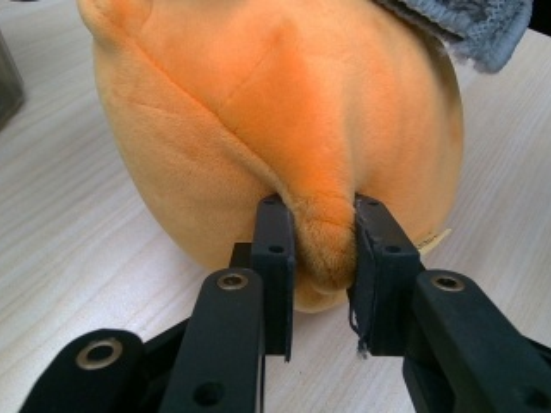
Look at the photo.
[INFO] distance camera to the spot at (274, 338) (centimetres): 8
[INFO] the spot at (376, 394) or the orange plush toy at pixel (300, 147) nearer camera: orange plush toy at pixel (300, 147)
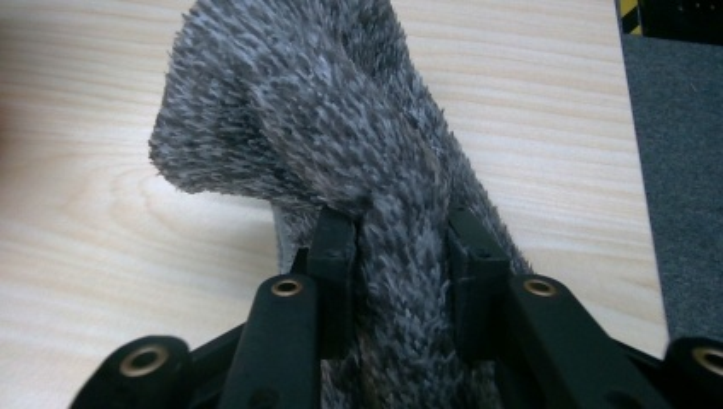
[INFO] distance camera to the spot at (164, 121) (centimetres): 9
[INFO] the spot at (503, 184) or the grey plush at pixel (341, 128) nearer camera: grey plush at pixel (341, 128)
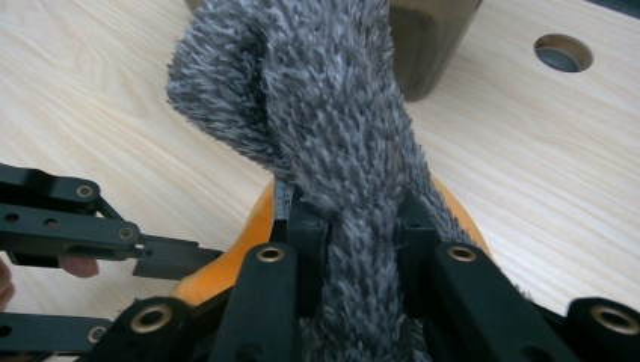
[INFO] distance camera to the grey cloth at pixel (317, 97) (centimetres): 7
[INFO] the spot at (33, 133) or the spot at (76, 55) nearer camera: spot at (33, 133)
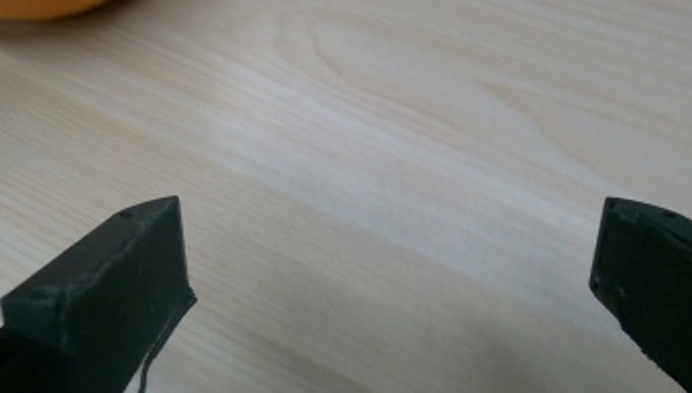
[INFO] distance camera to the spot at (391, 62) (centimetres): 16
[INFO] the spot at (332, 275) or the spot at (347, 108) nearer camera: spot at (332, 275)
